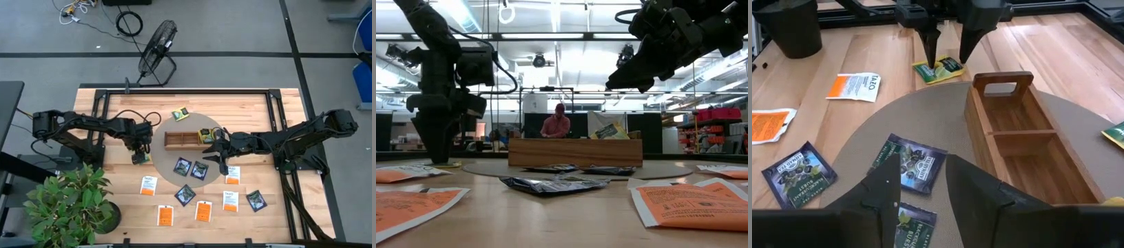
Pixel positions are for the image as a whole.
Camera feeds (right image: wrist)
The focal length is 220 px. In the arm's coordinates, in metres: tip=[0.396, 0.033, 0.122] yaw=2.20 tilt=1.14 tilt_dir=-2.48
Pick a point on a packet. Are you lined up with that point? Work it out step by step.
Packet: at (939, 69)
Spot straight below the gripper: (927, 246)
Error right in the image ≈ 0.037 m
Error up in the image ≈ 0.276 m
Image right, in the arm's axes = (cos(yaw), sin(yaw)) = (cos(2.20), sin(2.20)) = (-0.589, 0.808)
Image up, in the arm's axes = (-sin(yaw), cos(yaw)) = (-0.808, -0.589)
Move = error right × image right + error up × image up = 0.037 × (-0.589, 0.808) + 0.276 × (-0.808, -0.589) = (-0.245, -0.133) m
Target = tip + move = (0.396, 0.033) + (-0.245, -0.133) = (0.151, -0.100) m
Length of the move = √((-0.245)² + (-0.133)²) = 0.279 m
Lined up (within 0.02 m)? 0.279 ≥ 0.02, so no
